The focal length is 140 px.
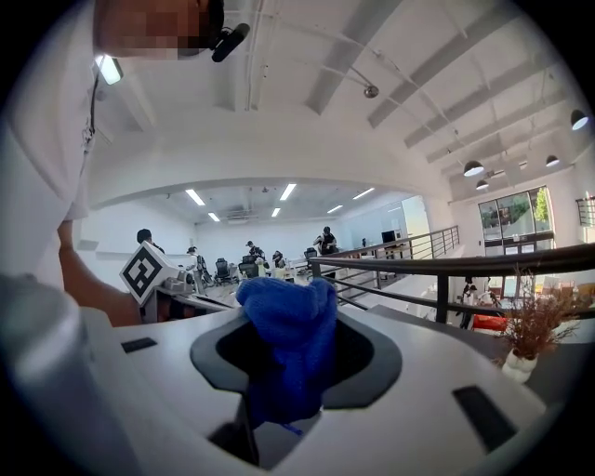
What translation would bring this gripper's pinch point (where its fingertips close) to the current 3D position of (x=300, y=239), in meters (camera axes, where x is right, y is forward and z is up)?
(0.119, 5.782, -0.131)

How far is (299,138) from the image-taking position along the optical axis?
6.428ft

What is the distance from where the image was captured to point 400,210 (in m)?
4.506

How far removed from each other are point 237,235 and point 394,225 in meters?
5.999

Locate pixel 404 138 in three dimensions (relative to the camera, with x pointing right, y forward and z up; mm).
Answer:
(2908, 2818, 2645)

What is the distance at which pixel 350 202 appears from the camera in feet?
18.004

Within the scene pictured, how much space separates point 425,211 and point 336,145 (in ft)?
12.896

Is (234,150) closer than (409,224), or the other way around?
(234,150)

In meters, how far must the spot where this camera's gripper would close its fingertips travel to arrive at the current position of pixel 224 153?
2.114

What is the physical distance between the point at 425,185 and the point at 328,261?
171.05 inches

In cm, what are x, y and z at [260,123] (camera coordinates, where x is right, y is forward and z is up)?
(-56.8, 177.1, 170.5)

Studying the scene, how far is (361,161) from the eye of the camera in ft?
7.686

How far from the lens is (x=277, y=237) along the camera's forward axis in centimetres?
557.7

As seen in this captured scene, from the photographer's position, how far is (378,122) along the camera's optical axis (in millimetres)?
2330

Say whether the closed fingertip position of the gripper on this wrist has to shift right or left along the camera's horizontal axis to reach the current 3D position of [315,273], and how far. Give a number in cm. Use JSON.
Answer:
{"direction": "right", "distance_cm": 23.6}

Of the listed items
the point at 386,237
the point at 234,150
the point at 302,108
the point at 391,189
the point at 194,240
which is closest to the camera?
the point at 234,150

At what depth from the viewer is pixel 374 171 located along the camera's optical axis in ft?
8.005

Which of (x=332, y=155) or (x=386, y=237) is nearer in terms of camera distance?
(x=332, y=155)

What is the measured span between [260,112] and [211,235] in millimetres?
4528

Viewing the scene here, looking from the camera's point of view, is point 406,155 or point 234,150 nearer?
point 234,150

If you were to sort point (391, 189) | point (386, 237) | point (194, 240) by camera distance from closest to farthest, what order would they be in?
1. point (391, 189)
2. point (386, 237)
3. point (194, 240)

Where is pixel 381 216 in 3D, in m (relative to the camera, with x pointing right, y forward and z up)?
(3.375, 5.169, 0.763)

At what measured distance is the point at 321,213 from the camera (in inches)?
235.29

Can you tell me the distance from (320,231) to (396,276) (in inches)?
145.78

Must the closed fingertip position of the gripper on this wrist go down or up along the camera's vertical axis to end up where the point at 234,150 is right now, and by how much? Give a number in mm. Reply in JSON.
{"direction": "up", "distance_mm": 1207}

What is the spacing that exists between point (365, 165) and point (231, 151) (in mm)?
2321

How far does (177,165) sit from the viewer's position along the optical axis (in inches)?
54.42
